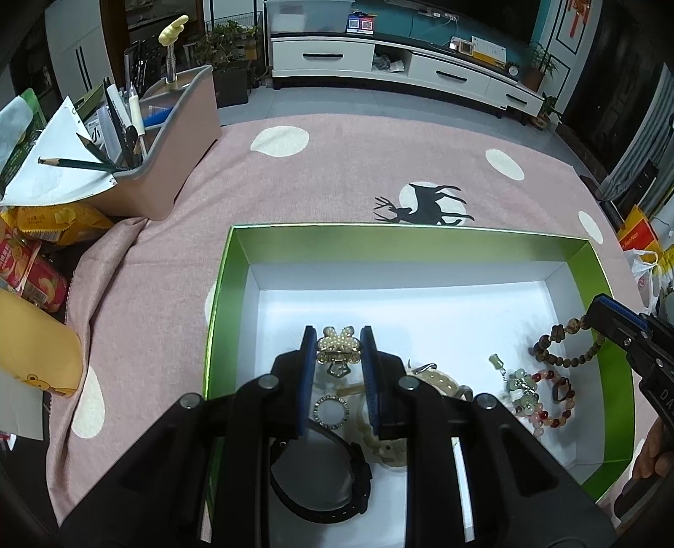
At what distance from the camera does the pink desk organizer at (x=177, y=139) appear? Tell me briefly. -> Estimated at 20.0 centimeters.
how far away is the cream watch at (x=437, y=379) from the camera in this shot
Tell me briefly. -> Around 13.4 centimeters.
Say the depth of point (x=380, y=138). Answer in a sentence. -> It's roughly 29.6 centimeters from the lens.
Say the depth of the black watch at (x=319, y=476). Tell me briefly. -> Roughly 11.8 centimeters.
